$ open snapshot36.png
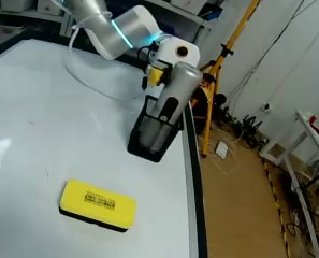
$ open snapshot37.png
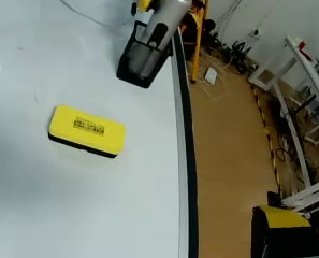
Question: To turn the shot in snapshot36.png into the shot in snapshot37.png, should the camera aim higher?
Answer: no

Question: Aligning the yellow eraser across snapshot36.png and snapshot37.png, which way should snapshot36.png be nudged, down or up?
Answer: up

